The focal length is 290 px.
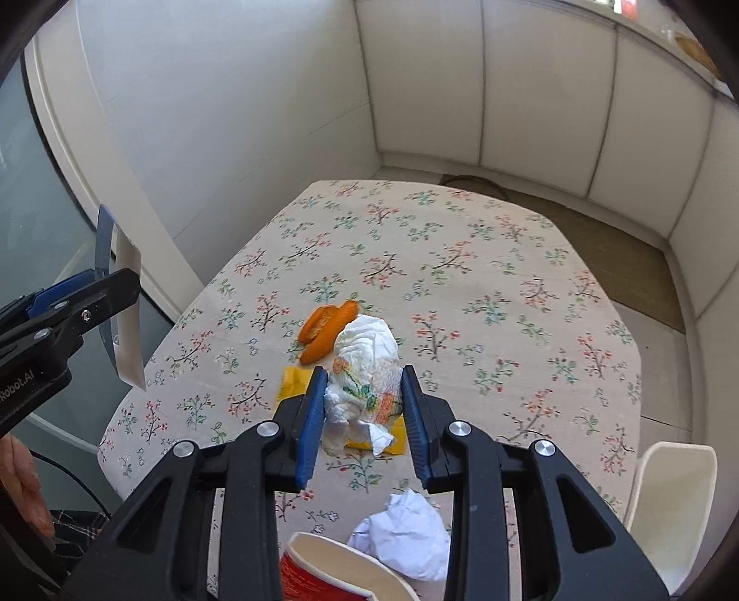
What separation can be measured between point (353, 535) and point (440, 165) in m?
1.078

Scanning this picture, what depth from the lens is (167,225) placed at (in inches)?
16.17

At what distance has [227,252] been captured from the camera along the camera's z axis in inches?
22.32

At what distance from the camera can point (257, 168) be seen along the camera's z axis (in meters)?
0.559

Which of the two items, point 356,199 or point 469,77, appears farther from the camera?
point 469,77

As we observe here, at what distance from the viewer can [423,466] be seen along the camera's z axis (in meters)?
0.065

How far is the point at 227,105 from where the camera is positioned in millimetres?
413

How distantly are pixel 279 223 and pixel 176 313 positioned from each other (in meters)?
0.229

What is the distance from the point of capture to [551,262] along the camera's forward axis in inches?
12.98

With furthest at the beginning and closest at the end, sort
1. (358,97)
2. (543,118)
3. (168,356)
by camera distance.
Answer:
1. (358,97)
2. (543,118)
3. (168,356)

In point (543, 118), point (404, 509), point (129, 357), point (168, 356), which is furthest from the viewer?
point (543, 118)

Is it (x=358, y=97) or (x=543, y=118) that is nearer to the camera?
(x=543, y=118)

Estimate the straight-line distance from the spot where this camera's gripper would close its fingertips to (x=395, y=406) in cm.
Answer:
3.1

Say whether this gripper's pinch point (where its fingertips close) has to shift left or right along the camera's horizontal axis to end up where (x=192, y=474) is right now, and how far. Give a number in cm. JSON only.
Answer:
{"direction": "left", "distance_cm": 4.3}

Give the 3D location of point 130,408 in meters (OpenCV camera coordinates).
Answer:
(-0.321, 0.141, 0.273)

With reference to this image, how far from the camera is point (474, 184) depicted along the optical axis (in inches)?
35.58

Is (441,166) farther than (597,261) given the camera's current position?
Yes

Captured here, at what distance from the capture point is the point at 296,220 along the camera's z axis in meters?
0.455

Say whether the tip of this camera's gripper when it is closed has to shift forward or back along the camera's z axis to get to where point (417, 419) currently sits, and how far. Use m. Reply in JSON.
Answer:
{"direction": "back", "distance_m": 0.048}

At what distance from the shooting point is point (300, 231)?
0.432m

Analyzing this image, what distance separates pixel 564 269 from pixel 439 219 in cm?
19.7

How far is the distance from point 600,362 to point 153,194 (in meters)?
0.692

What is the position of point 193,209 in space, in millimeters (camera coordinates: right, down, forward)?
(-327, -184, 453)

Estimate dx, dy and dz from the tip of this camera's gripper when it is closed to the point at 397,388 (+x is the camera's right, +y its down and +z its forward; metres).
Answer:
(0.011, -0.006, -0.026)

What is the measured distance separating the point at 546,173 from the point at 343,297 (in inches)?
33.42

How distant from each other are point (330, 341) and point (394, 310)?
0.265ft

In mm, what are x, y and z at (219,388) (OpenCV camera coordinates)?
(-167, 94, 289)
